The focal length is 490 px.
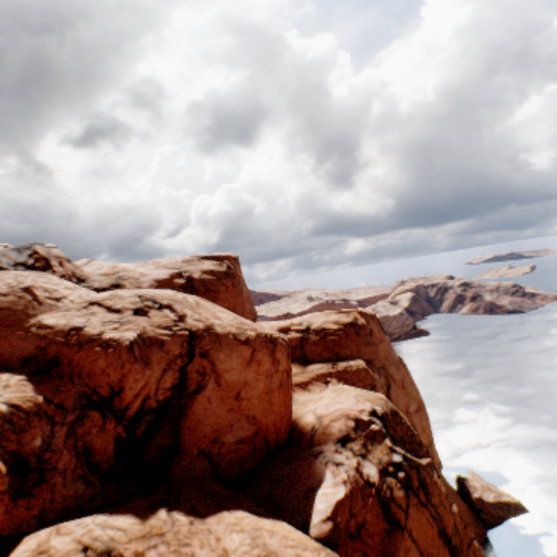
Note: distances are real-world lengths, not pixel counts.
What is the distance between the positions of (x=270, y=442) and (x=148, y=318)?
11.6m

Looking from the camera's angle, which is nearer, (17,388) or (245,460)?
(17,388)

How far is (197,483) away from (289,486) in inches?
254

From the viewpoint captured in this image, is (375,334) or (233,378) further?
(375,334)

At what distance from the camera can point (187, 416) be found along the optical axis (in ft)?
99.5

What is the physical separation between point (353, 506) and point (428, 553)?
6.65 metres

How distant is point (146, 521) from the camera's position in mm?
21382

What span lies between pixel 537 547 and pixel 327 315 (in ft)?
92.2

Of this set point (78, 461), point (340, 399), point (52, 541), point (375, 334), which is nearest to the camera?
point (52, 541)

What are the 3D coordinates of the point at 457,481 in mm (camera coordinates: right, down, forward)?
(17460, 19886, 48996)

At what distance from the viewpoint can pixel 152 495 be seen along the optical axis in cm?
2344

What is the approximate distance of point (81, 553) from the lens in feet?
62.5

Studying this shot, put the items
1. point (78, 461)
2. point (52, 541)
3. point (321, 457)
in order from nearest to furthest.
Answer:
point (52, 541), point (78, 461), point (321, 457)

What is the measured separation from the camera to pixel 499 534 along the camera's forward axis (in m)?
43.9

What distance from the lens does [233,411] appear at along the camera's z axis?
31.8m

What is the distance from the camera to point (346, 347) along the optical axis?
171 ft

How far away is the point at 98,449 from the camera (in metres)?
25.5

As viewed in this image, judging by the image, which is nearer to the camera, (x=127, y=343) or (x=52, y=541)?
(x=52, y=541)

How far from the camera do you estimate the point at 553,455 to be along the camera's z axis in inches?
2195

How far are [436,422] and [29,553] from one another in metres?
61.5

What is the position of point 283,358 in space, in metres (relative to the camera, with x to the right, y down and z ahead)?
(0.35, 5.71, 35.09)

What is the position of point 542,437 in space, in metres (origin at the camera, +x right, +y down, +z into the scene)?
(32.01, 19.31, 60.56)

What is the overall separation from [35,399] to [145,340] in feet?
21.7
